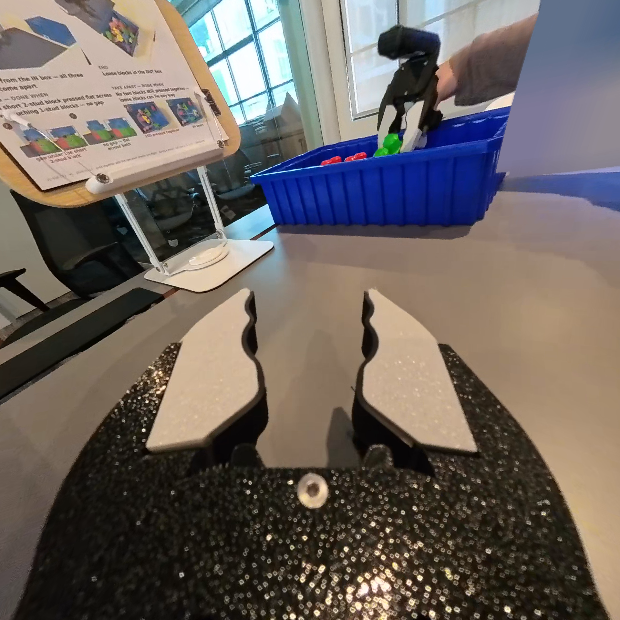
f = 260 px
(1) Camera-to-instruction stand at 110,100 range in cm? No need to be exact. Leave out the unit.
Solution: 34
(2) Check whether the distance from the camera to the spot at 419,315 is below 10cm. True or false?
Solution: False
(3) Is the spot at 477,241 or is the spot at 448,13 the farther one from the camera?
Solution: spot at 448,13
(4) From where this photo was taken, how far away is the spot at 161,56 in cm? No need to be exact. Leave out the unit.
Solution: 38
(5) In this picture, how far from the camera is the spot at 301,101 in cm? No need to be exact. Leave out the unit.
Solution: 371
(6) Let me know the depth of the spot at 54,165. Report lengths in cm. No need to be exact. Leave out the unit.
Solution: 30
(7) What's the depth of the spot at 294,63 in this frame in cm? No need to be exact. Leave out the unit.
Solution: 350
